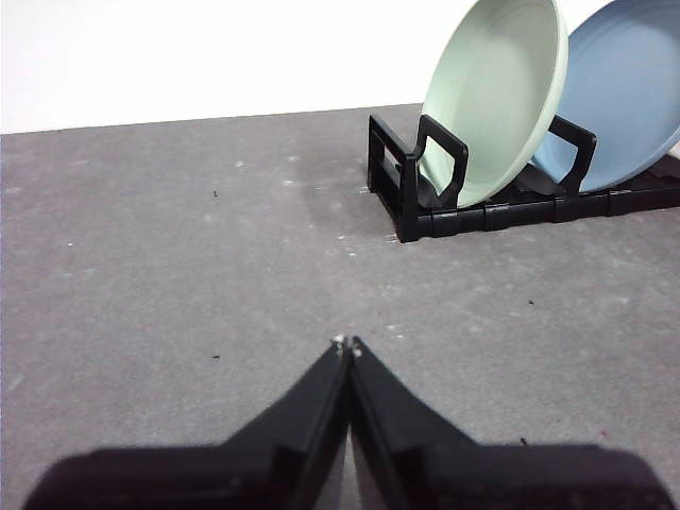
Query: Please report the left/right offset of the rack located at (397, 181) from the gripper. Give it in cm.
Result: right by 4.6 centimetres
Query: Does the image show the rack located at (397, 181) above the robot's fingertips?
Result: yes
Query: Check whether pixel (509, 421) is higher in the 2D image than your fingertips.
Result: no
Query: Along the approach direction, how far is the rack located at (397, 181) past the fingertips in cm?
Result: about 32.4 centimetres
